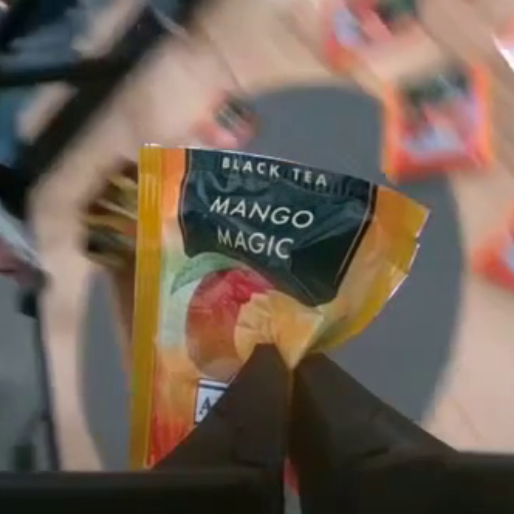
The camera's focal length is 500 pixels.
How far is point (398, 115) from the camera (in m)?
0.346
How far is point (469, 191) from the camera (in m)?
0.303
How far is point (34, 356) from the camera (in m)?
0.568
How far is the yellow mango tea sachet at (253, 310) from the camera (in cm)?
11.7
